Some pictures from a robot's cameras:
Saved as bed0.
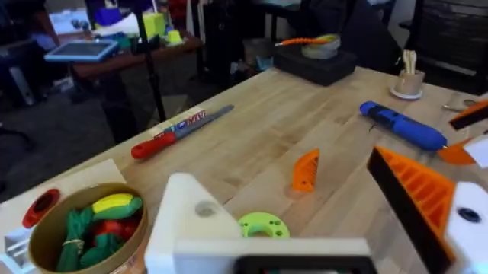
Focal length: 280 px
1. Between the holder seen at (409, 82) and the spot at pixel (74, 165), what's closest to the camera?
the holder seen at (409, 82)
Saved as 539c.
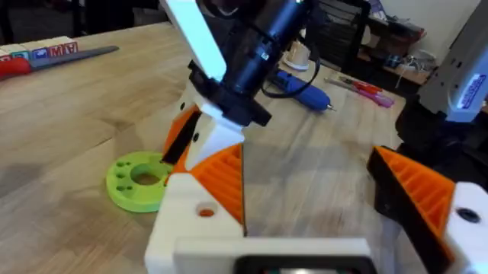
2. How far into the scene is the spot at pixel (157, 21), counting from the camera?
approx. 2.28 m
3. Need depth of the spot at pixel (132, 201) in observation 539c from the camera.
approx. 0.31 m
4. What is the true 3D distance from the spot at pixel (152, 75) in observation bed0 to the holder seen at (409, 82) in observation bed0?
approx. 0.75 m
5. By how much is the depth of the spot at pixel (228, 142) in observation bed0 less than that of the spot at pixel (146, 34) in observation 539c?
0.11 m
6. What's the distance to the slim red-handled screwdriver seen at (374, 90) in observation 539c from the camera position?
approx. 0.82 m
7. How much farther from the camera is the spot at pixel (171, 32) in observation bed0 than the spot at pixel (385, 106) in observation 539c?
0.78 m
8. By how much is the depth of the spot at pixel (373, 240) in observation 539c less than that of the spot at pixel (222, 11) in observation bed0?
1.87 m
